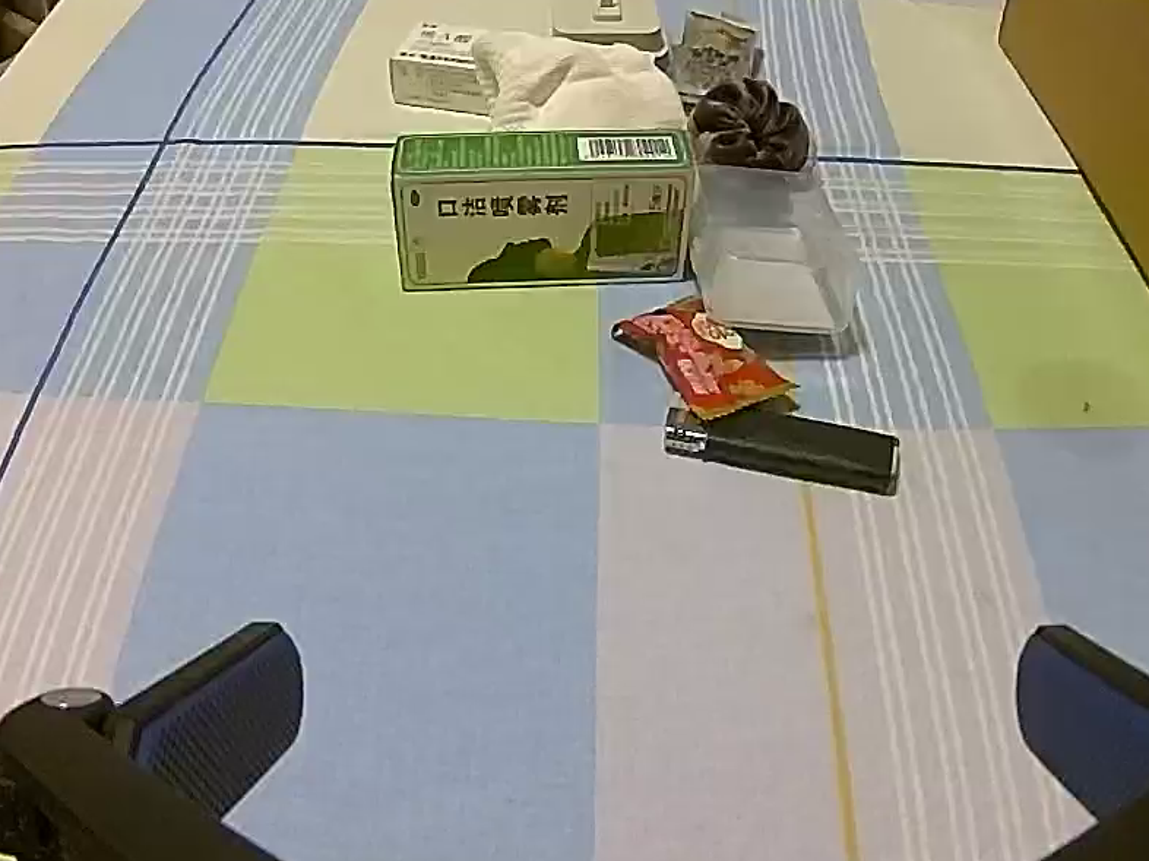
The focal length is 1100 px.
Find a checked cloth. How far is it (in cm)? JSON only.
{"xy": [341, 496], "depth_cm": 35.3}
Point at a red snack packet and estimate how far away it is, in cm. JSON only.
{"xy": [718, 357], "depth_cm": 38.9}
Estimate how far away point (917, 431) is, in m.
0.391
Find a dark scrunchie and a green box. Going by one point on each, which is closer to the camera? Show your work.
Dark scrunchie: at (750, 123), depth ≈ 47.3 cm
Green box: at (545, 211), depth ≈ 41.0 cm
Depths: 41.0 < 47.3
Closer: green box
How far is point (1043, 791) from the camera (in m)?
0.291
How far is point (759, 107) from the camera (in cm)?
47.1
